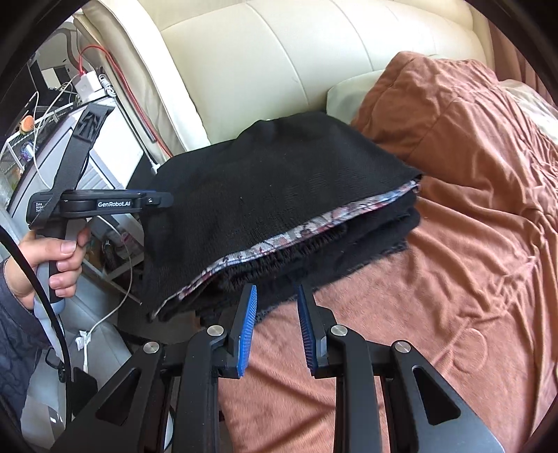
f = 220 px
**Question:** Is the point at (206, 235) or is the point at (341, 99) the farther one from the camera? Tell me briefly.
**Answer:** The point at (341, 99) is further away.

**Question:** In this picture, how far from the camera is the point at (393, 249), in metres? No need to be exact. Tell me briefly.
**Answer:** I'd estimate 0.21m.

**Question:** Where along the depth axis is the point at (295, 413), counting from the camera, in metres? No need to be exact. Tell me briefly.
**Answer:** It's about 0.13m away.

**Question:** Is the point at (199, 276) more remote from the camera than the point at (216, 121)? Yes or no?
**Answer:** No

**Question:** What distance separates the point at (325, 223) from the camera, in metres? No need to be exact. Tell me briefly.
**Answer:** I'd estimate 0.14m.

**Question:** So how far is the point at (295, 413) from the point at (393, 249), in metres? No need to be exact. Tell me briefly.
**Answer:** Estimated: 0.18m.

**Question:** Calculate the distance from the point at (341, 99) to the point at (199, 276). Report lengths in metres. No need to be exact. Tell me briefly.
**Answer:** It comes to 0.48m.

